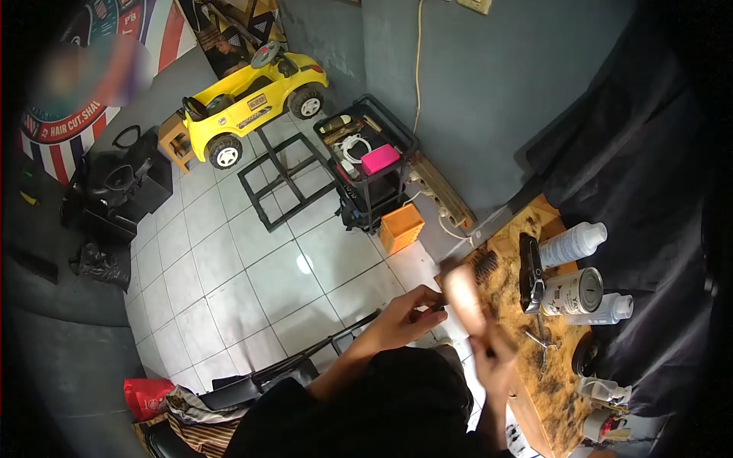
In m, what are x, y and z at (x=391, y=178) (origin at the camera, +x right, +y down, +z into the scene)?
(0.140, -0.269, 1.086)

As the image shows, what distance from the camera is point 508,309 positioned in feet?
1.317

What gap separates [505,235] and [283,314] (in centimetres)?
123.4

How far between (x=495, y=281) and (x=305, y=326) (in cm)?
111.7

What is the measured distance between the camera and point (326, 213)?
1.412 m

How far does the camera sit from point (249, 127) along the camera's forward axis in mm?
852

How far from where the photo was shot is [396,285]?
1.351 metres

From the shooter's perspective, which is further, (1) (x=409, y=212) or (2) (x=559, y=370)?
(1) (x=409, y=212)

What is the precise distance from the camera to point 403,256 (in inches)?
54.06

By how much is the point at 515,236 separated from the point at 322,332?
3.676 ft

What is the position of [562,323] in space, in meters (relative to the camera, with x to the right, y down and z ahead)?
(0.478, 0.212, 0.372)

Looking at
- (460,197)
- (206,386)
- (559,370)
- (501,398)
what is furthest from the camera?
(206,386)

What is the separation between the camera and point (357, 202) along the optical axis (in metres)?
1.149

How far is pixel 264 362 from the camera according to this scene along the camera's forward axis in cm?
118.3

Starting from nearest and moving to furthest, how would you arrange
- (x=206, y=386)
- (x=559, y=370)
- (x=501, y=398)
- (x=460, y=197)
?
(x=501, y=398) → (x=559, y=370) → (x=460, y=197) → (x=206, y=386)

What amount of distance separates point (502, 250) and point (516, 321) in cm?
15.9

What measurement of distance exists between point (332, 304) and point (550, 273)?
111.4 centimetres

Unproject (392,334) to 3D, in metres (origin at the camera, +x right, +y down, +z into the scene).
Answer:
(0.042, 0.139, 0.303)

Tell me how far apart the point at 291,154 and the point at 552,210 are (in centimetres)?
168.9

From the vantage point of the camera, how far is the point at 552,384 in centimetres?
32.9

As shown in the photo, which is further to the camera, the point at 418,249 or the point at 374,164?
the point at 418,249

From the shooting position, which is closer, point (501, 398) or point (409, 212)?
point (501, 398)

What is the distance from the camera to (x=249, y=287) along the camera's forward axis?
132.9 cm
